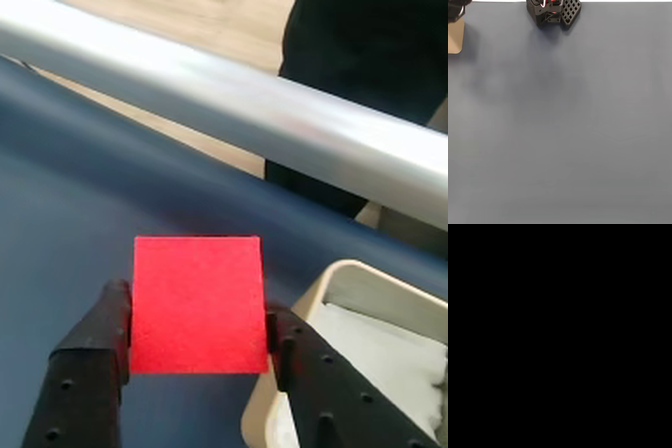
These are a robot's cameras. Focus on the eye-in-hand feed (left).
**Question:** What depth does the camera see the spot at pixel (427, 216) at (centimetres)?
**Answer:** about 19.0 centimetres

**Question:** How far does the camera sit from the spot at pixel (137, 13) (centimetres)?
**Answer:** about 142.6 centimetres

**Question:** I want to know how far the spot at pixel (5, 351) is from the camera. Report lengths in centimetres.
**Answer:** about 22.3 centimetres

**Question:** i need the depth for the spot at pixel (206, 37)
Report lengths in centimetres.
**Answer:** about 139.2 centimetres

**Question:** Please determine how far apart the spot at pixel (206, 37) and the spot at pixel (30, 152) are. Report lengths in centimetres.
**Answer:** about 126.7 centimetres

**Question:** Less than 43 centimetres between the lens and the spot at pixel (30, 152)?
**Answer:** yes

